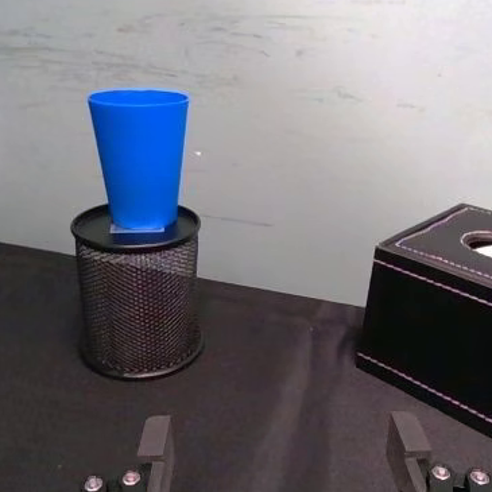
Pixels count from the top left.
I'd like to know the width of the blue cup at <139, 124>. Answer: 50 millimetres
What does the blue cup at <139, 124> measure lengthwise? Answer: 94 millimetres
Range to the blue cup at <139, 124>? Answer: 309 millimetres
